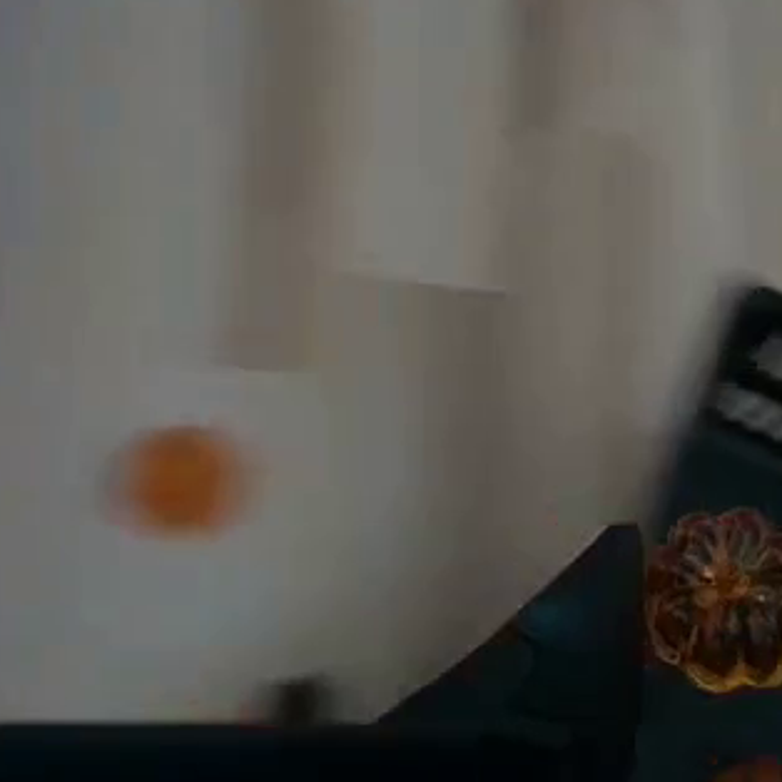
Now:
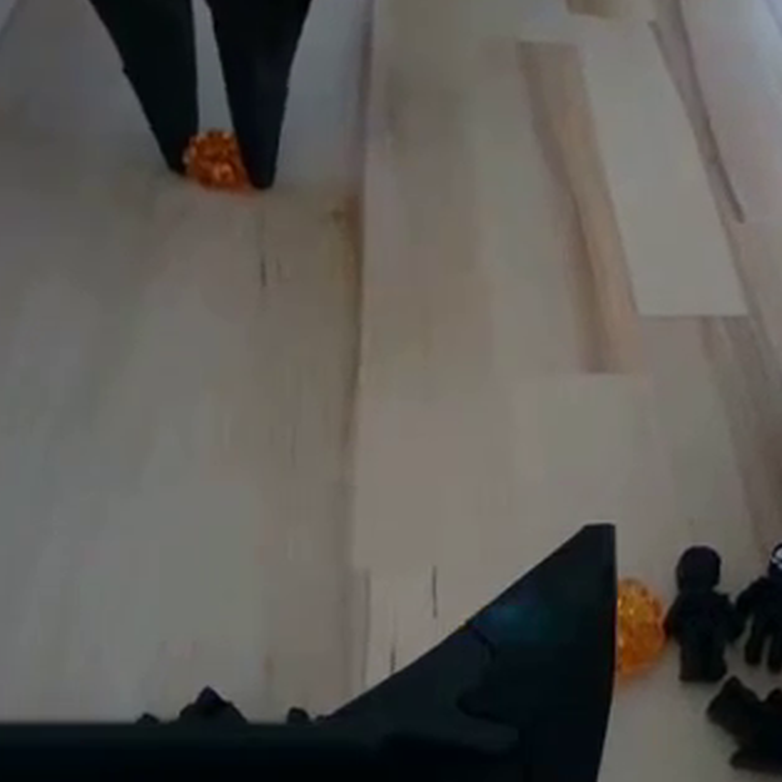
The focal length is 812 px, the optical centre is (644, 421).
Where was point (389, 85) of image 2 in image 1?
out of view
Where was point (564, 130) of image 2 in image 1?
out of view
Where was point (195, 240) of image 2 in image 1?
out of view
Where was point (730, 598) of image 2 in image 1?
hidden
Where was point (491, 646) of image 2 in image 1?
on the gripper
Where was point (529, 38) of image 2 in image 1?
out of view
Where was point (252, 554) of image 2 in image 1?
out of view
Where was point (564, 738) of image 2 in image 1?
on the gripper
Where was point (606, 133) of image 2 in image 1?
out of view
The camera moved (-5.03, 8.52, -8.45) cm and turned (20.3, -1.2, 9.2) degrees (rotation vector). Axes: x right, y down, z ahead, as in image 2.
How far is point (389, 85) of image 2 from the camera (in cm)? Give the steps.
In image 1: out of view, so can't triangulate
Estimated depth: about 33.8 cm
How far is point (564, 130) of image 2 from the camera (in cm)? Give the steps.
In image 1: out of view, so can't triangulate
Estimated depth: about 34.1 cm
